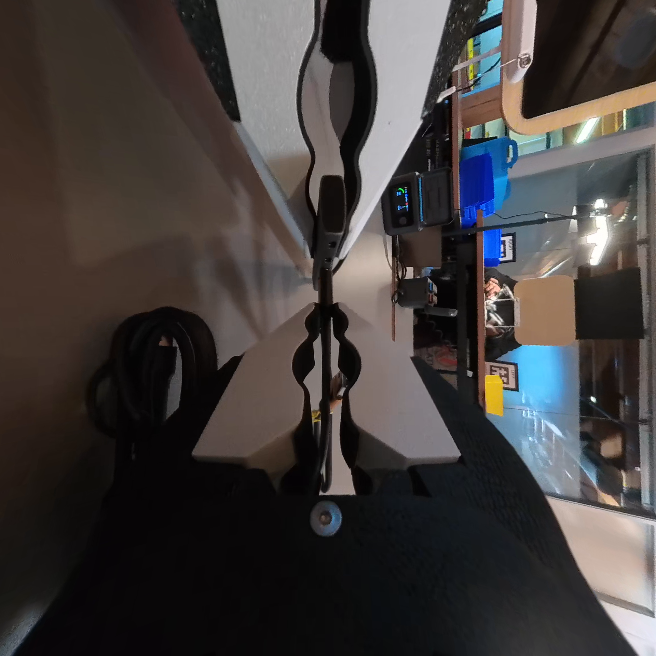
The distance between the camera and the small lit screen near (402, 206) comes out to 38.1 centimeters.
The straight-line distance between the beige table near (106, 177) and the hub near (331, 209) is 8.2 centimeters.
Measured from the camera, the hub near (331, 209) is 9.9 centimeters away.
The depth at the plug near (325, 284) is 13.9 centimeters.
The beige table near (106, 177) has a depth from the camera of 9.9 centimeters.
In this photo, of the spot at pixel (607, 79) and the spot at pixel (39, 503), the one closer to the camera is the spot at pixel (39, 503).
